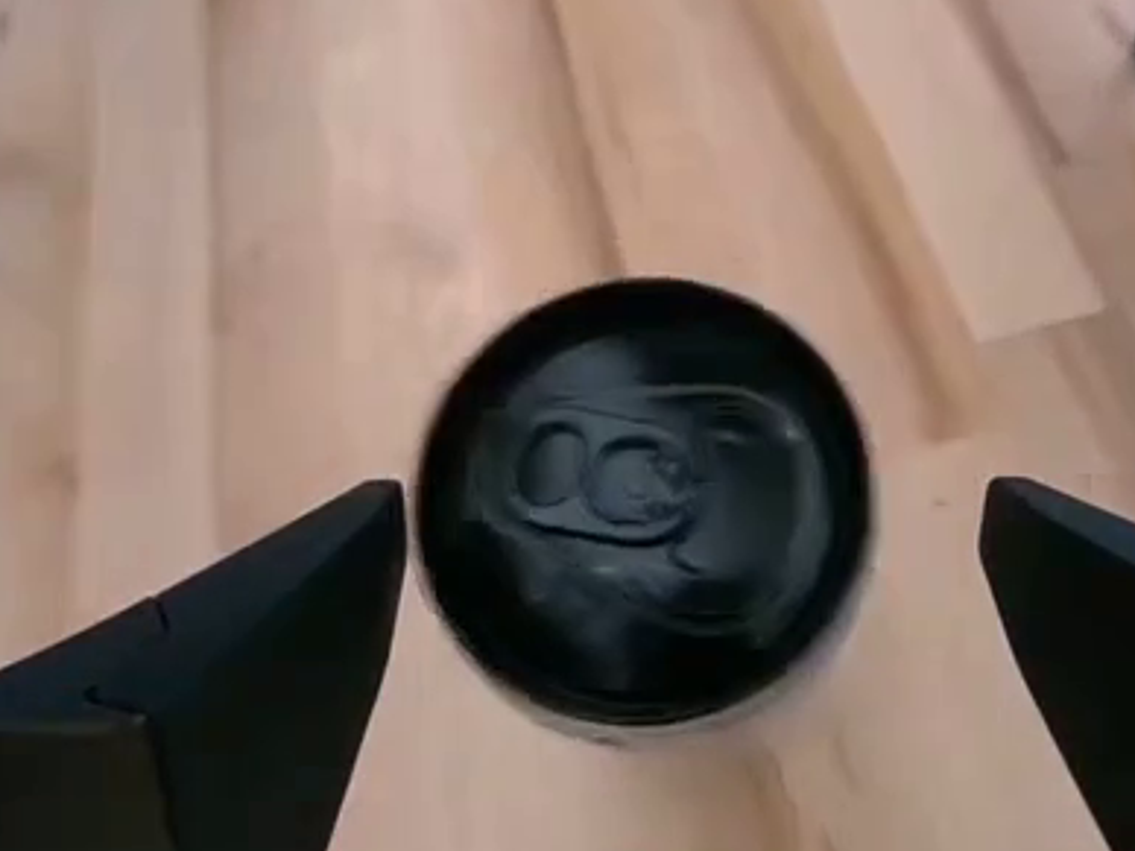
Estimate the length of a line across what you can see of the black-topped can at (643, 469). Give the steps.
Physical span ≈ 5.6 cm
Edges: (643, 282), (643, 738)
Span in pixels = 738 - 282 = 456 px
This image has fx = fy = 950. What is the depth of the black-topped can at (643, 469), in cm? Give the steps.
Distance from the camera = focal length · physical span / span in pixels = 950 · 5.6 / 456 = 11.7 cm
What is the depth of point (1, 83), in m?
0.38
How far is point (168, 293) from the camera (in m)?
0.33
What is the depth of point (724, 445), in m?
0.12
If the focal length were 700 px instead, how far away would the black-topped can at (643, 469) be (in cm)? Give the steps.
Distance from the camera = focal length · physical span / span in pixels = 700 · 5.6 / 456 = 8.6 cm
